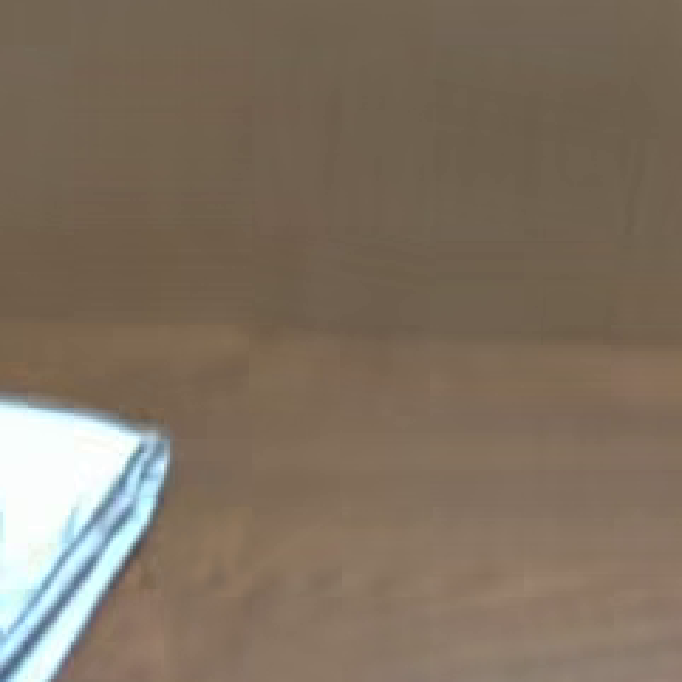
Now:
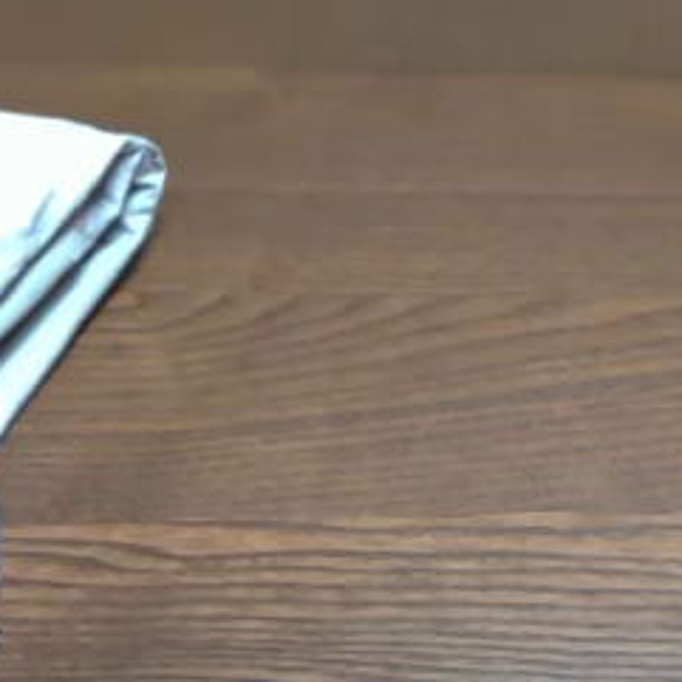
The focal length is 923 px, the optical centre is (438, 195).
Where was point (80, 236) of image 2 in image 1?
[100, 530]
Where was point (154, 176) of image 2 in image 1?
[159, 465]
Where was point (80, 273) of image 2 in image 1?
[98, 560]
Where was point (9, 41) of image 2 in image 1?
[30, 304]
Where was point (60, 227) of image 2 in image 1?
[86, 526]
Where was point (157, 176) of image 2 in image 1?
[161, 464]
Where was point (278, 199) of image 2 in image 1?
[261, 472]
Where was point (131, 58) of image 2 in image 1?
[135, 319]
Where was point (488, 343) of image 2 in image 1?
[433, 621]
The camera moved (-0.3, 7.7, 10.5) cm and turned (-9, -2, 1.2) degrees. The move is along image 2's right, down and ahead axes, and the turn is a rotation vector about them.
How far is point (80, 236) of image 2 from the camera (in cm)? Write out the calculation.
In image 1: (100, 530)
Lens distortion: small
Corrected for the turn = (100, 530) rotated by (9, 2, -1.2) degrees = (155, 377)
Disparity in y = 377 - 236 = 141 px
Pixels from centre = 377 - 195 = 182 px
Depth = (focal length × move down - pixels from centre × move ahead) / disparity = (923 × 7.7 - 182 × 10.5) / 141 = (7107.1 - 1911) / 141 = 5196.1 / 141 = 36.9 cm
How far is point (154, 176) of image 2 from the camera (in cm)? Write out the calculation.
In image 1: (159, 465)
Lens distortion: small
Corrected for the turn = (159, 465) rotated by (9, 2, -1.2) degrees = (206, 317)
Disparity in y = 317 - 176 = 141 px
Pixels from centre = 317 - 195 = 122 px
Depth = (focal length × move down - pixels from centre × move ahead) / disparity = (923 × 7.7 - 122 × 10.5) / 141 = (7107.1 - 1281) / 141 = 5826.1 / 141 = 41.3 cm
